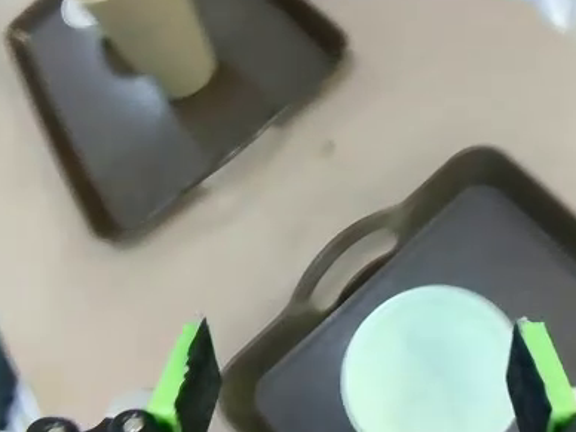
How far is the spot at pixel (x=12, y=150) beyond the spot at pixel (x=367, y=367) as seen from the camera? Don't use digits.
Twenty-two centimetres
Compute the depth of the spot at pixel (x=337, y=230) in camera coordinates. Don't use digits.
Forty-three centimetres
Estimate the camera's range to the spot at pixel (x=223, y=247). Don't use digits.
Forty-five centimetres
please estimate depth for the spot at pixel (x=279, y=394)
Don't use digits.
Thirty-nine centimetres
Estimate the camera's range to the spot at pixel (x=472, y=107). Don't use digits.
Forty-four centimetres
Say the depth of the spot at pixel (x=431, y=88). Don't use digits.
Forty-five centimetres
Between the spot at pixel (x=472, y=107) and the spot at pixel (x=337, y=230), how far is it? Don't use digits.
Sixteen centimetres
